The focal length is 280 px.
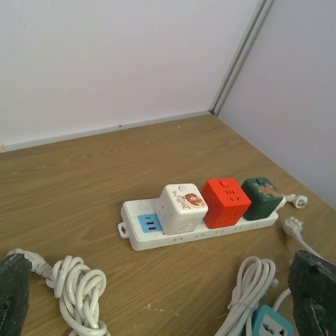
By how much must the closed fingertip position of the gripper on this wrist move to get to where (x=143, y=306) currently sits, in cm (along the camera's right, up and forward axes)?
(-2.9, -14.7, 26.0)

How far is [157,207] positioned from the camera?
17.02 inches

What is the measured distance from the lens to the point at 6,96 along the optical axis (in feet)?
1.48

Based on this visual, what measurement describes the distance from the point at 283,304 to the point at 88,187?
0.37 m

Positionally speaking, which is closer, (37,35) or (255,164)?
(37,35)

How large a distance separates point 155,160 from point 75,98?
210mm

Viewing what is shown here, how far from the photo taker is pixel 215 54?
75.0cm

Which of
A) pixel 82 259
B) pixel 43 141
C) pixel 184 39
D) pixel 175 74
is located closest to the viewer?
pixel 82 259

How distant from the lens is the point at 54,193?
446mm

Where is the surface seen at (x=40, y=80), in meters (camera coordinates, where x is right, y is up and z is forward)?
(-0.223, 0.154, 0.472)

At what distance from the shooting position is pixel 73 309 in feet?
1.01

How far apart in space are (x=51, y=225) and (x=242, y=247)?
0.32 meters

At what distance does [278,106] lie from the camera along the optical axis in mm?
785

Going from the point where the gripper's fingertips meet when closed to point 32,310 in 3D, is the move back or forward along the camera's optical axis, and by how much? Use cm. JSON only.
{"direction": "forward", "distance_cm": 21.6}

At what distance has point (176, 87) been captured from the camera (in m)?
0.74

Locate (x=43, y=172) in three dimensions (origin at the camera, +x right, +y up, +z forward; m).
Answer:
(-0.219, -0.009, 0.471)

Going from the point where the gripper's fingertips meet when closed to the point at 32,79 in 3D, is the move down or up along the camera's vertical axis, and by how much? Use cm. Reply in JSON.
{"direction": "up", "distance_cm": 18.7}

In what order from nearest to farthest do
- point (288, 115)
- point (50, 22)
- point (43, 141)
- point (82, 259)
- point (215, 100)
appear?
point (82, 259) → point (50, 22) → point (43, 141) → point (288, 115) → point (215, 100)

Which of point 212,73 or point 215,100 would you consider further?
point 215,100

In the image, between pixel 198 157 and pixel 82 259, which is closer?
pixel 82 259

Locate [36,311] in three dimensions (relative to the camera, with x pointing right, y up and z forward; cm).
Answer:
(-15.4, -16.8, 30.9)

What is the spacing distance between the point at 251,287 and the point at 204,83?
23.12 inches

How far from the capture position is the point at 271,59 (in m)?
0.77

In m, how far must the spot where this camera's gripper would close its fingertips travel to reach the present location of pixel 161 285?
0.32

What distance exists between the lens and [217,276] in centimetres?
42.8

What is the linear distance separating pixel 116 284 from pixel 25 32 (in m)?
0.39

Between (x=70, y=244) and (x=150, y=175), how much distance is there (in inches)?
8.57
